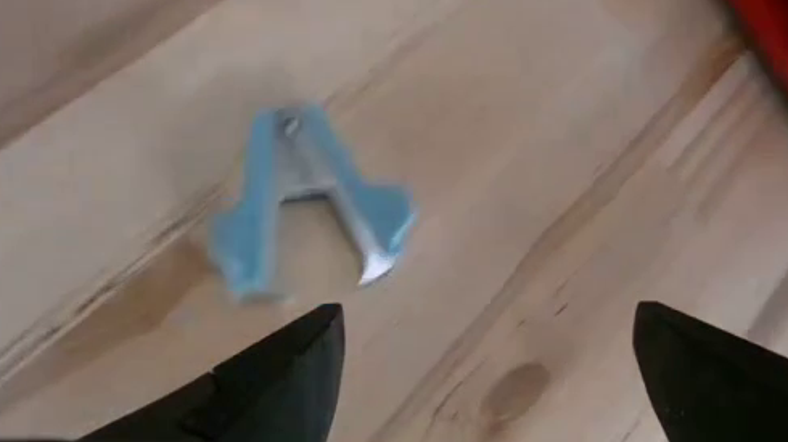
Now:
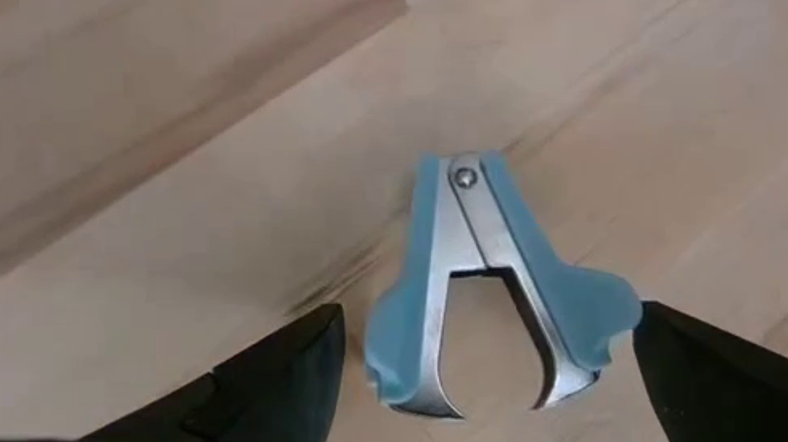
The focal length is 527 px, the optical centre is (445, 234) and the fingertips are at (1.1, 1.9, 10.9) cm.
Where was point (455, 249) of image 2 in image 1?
[285, 180]
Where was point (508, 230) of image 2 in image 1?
[326, 163]
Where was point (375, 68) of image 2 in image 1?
[209, 41]
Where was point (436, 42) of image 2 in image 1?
[259, 19]
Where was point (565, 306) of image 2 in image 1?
[371, 214]
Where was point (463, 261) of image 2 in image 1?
[292, 186]
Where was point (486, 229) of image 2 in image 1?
[309, 162]
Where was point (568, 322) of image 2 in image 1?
[375, 225]
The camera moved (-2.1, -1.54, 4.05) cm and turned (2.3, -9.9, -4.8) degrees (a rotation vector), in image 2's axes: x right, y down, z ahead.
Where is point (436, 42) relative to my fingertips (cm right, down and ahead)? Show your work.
In image 1: (259, 19)
Lens distortion: small
Corrected for the turn = (259, 19) rotated by (-2.3, 9.9, 4.8) degrees = (375, 41)
Parallax in x = 375 - 436 = -61 px
Pixels from centre = 375 - 445 = -70 px
Depth = (focal length * move right - pixels from centre * move ahead) / parallax = (527 * (-2.1) - (-70) * 4.05) / (-61) = (-1106.7 - (-283.5)) / (-61) = -823.2 / (-61) = 13.5 cm
Right of the camera = (x - centre x) * depth / focal length = (436 - 445) * 13.5 / 527 = -0.2 cm
Down from the camera = (y - centre y) * depth / focal length = (42 - 234) * 13.5 / 527 = -4.9 cm
From the fingertips = (right, down, depth) - fingertips = (-0.2, -4.9, 13.5) - (1.1, 1.9, 10.9) = (-1.3, -6.8, 2.6) cm
Would closing now pinch that exact spot? no
